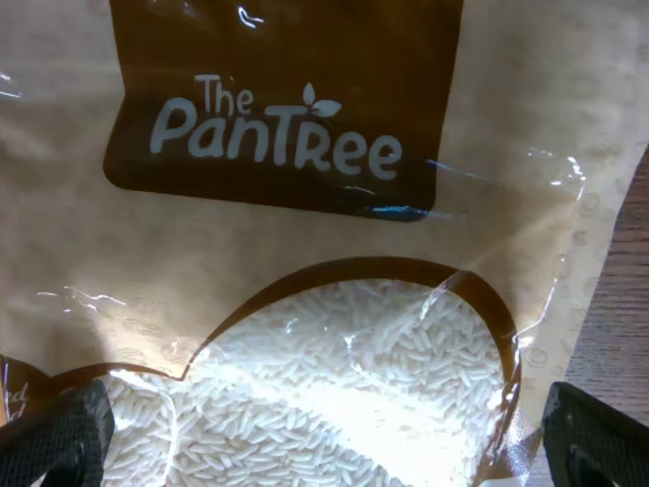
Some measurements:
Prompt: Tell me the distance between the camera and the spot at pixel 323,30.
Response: About 91 mm

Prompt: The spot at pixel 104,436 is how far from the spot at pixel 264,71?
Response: About 85 mm

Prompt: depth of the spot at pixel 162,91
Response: About 93 mm

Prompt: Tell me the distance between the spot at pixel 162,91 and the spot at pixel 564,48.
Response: About 85 mm

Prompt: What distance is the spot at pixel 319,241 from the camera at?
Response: About 100 mm

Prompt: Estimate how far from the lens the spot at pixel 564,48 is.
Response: About 90 mm

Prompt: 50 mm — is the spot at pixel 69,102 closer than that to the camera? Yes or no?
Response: No

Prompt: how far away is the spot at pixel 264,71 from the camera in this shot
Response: About 92 mm

